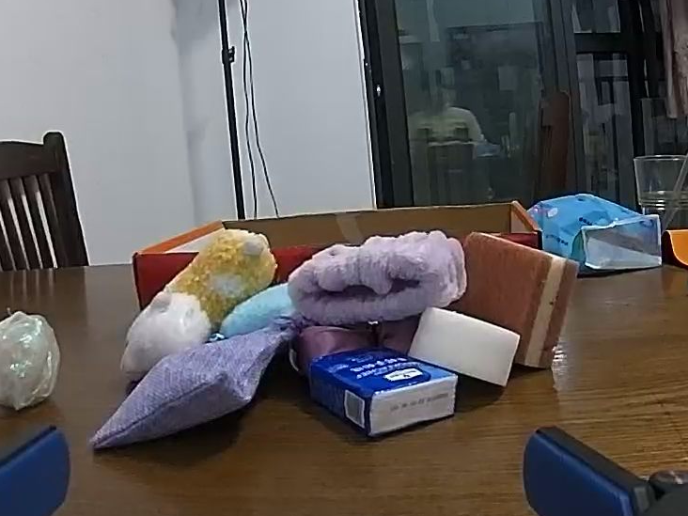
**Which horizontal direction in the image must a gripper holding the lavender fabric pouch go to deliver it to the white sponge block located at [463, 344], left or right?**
right

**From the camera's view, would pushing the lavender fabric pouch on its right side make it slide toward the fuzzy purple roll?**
no

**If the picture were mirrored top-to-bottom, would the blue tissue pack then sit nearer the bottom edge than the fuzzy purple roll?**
no

